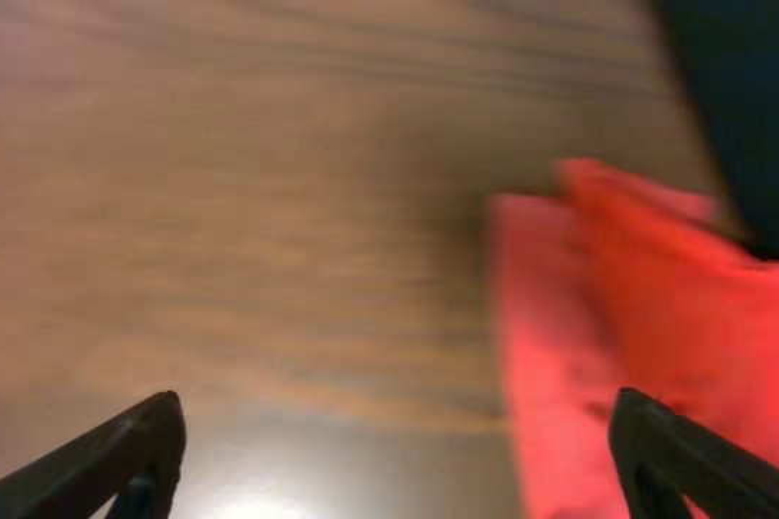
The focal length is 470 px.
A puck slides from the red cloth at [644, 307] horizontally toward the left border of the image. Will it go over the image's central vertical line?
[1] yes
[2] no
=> [1] yes
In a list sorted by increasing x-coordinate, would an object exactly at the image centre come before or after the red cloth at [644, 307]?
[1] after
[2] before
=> [2] before
